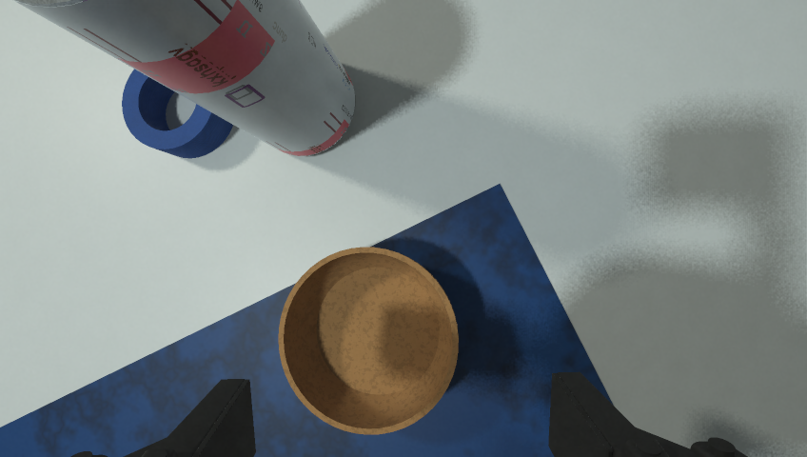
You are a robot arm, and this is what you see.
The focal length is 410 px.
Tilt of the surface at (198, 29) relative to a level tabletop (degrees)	90
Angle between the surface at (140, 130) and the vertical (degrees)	90
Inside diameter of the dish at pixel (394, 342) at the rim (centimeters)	7.2
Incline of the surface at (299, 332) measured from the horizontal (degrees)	71
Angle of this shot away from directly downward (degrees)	9
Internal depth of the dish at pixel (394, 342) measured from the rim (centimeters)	2.1
